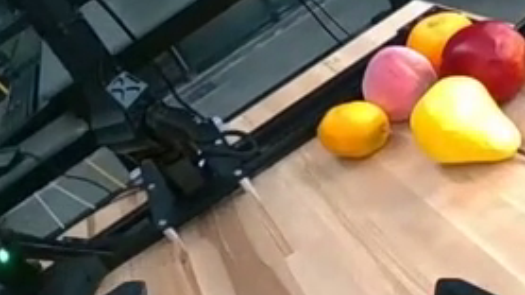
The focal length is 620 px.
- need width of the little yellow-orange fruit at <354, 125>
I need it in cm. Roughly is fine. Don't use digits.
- Eight centimetres
